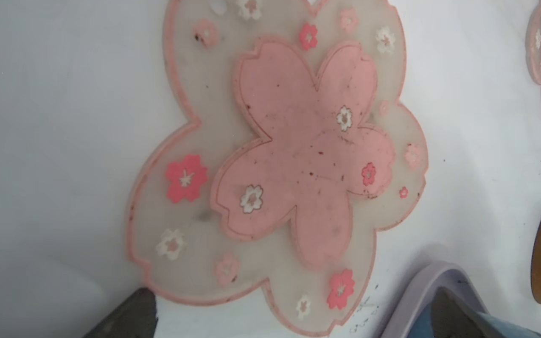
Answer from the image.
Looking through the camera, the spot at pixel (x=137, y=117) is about 3.7 inches away.
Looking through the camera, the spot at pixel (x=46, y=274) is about 3.5 inches away.
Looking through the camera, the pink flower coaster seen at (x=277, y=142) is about 4.7 inches away.
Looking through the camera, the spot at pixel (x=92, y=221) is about 3.7 inches away.
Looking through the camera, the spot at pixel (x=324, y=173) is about 5.3 inches away.
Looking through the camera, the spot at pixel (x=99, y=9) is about 3.4 inches away.
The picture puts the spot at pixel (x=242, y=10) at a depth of 4.1 inches.
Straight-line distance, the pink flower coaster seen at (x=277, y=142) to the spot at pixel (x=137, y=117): 2.1 inches.
